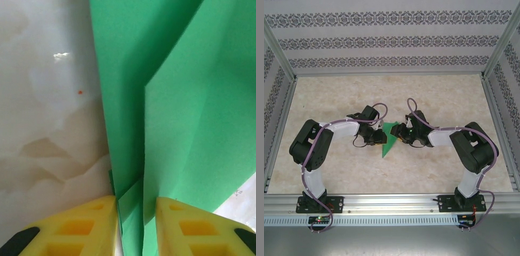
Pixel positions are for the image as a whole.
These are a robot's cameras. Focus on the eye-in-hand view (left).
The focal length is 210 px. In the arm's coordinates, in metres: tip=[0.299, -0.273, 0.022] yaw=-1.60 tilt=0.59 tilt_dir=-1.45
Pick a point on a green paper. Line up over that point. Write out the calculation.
Green paper: at (208, 106)
Where the gripper would land: (131, 199)
Gap right in the picture ≈ 0.044 m
Gap up in the picture ≈ 0.038 m
Picture right, in the arm's axes = (cos(yaw), sin(yaw)) = (cos(-1.60), sin(-1.60)) = (-0.029, -1.000)
Picture up, in the arm's axes = (-sin(yaw), cos(yaw)) = (1.000, -0.029)
Move = gap right · picture right + gap up · picture up = 0.044 · (-0.029, -1.000) + 0.038 · (1.000, -0.029) = (0.037, -0.045) m
New position = tip + move = (0.299, -0.273) + (0.037, -0.045) = (0.336, -0.318) m
Distance to move = √(0.037² + (-0.045)²) = 0.058 m
Lined up before the move (within 0.02 m)? 0.058 ≥ 0.02, so no
